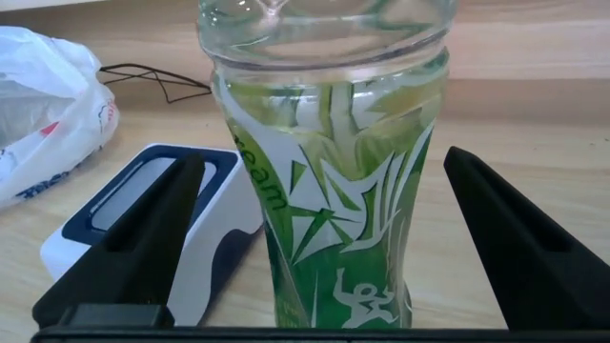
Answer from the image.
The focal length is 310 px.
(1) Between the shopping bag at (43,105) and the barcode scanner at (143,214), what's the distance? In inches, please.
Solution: approx. 20.7 in
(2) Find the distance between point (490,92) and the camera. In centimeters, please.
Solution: approx. 39.9 cm
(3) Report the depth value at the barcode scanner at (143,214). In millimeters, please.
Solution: approx. 88 mm
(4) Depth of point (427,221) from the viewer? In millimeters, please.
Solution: approx. 242 mm
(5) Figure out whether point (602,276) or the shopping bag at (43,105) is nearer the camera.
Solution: point (602,276)
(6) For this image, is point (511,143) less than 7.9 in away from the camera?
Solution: no
